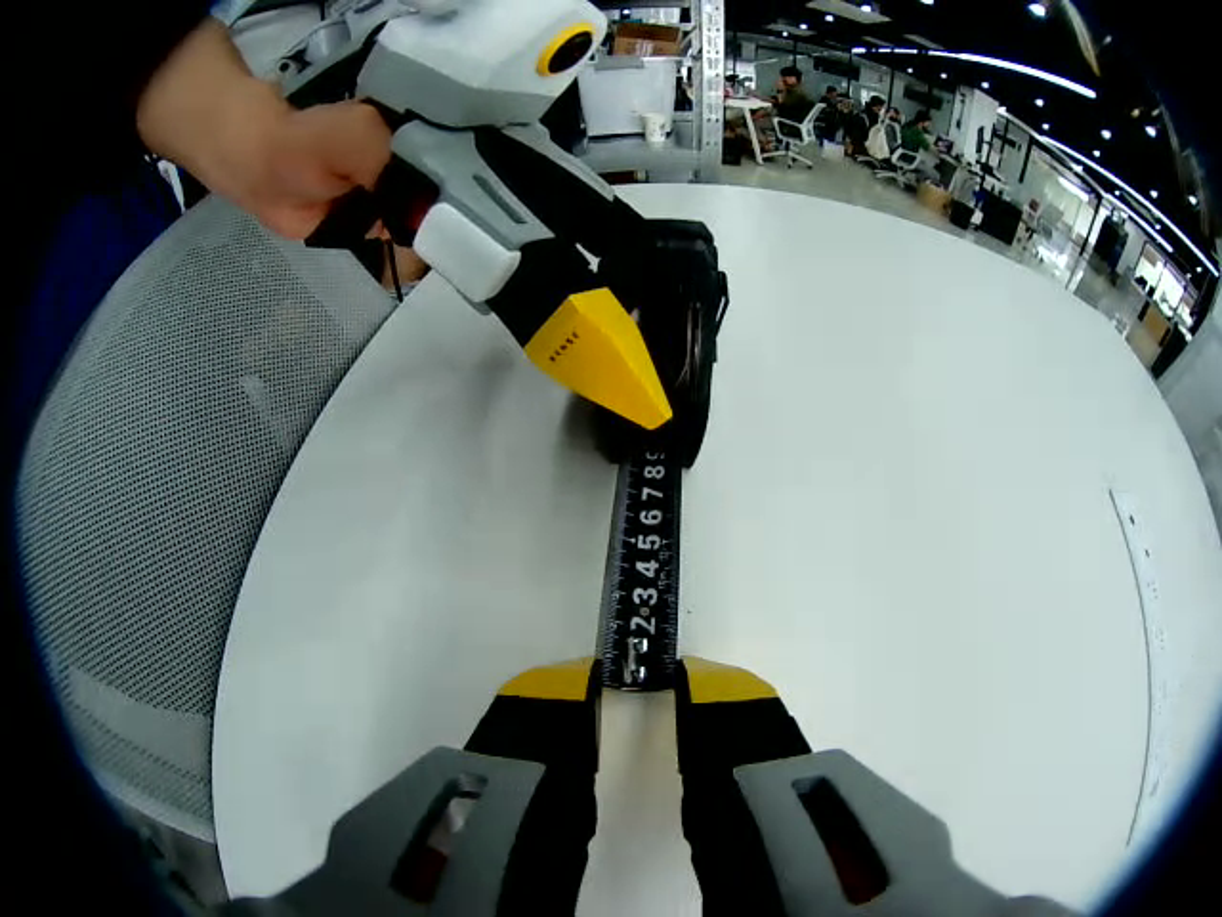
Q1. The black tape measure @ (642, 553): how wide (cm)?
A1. about 2.2cm

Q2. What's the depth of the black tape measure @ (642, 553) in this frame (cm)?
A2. about 12.6cm

